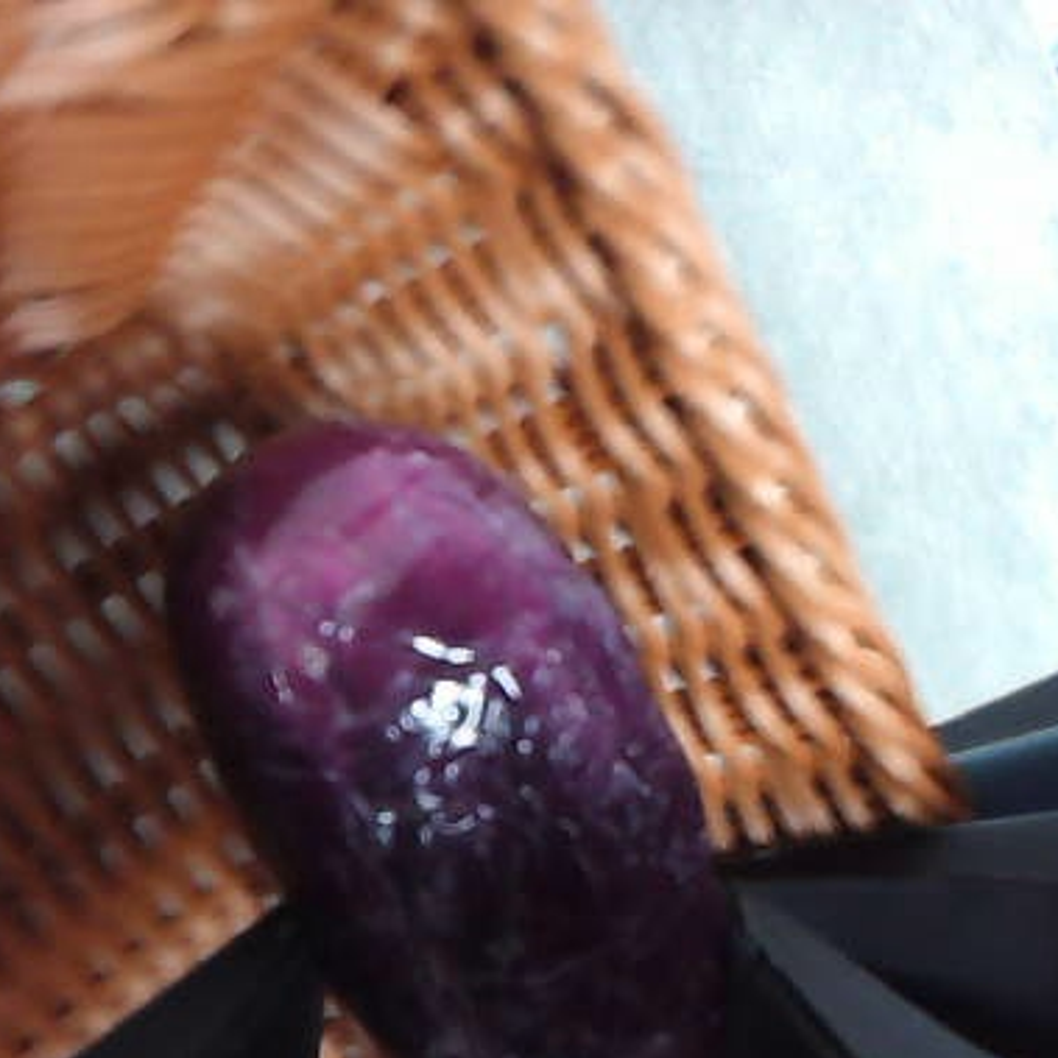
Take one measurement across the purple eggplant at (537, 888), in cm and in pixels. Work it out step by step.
True size ≈ 3.6 cm
Edges: (341, 979), (701, 813)
Apparent size = √((701 - 341)² + (979 - 813)²) = 396 px
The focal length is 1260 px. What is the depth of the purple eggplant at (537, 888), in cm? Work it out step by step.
Distance from the camera = focal length × true size / apparent size = 1260 × 3.6 / 396 = 11.5 cm
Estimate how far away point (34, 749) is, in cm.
20.5
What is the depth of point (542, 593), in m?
0.109
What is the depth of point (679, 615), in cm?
17.9
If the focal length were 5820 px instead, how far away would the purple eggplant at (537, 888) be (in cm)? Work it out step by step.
Distance from the camera = focal length × true size / apparent size = 5820 × 3.6 / 396 = 52.9 cm
